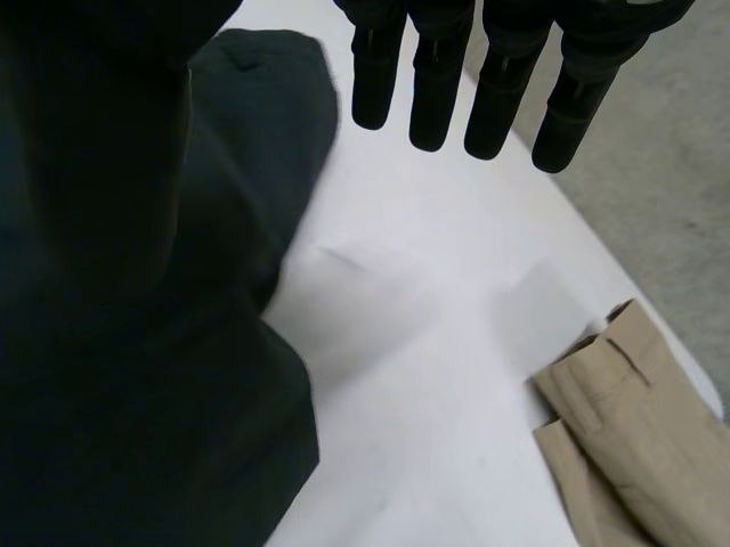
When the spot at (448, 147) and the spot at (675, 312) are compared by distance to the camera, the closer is the spot at (448, 147).
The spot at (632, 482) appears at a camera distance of 0.32 m.
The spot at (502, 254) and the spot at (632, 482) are 0.25 m apart.
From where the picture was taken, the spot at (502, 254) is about 0.50 m away.
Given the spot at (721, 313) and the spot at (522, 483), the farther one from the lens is the spot at (721, 313).
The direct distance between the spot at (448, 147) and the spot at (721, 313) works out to 0.46 m.
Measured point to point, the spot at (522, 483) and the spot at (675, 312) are 0.49 m apart.
